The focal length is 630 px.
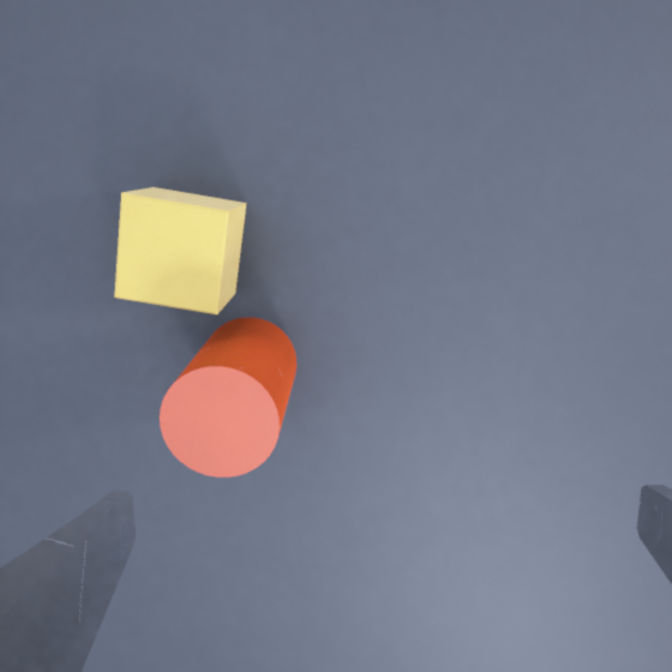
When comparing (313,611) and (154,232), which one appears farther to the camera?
(313,611)

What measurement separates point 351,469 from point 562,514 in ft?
0.316

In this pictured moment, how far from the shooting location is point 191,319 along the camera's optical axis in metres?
0.261

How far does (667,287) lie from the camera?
0.251 metres

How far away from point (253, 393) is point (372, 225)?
87mm

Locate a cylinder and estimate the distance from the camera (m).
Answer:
(231,399), 0.203 m

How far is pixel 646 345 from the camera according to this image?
25.8cm

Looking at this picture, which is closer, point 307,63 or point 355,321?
point 307,63

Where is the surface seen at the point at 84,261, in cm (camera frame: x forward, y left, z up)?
(25.5, 10.2, 3.0)

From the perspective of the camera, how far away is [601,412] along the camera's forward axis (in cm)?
26.7

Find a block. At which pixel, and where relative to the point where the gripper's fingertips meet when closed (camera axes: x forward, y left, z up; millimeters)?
(179, 249), offset (110, 62, 59)

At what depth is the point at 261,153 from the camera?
24.1 cm

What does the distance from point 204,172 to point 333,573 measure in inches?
7.35

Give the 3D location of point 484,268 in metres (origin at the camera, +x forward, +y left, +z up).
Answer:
(0.251, -0.059, 0.027)

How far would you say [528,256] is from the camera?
0.818ft

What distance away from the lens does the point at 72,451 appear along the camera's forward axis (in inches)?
11.00

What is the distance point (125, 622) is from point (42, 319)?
15.2cm

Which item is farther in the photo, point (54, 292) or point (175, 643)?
point (175, 643)

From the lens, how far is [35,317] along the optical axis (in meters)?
0.263
